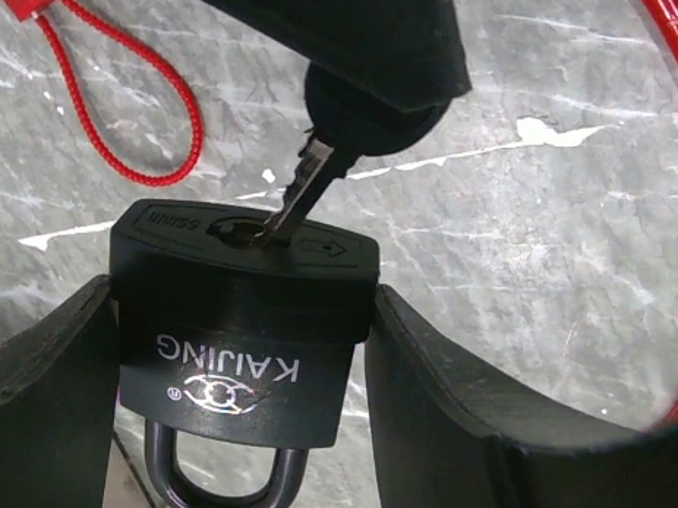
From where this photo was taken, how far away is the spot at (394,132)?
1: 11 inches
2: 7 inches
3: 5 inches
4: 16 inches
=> 3: 5 inches
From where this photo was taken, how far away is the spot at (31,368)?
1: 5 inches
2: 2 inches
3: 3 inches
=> 3: 3 inches
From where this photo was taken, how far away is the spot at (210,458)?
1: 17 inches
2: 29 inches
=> 1: 17 inches
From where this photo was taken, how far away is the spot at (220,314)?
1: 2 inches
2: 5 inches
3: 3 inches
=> 2: 5 inches
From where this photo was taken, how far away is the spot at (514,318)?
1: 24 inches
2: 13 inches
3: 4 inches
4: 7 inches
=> 2: 13 inches
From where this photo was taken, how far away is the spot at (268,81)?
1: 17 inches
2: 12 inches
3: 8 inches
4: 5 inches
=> 2: 12 inches
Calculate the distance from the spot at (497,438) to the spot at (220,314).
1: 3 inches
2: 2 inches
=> 1: 3 inches
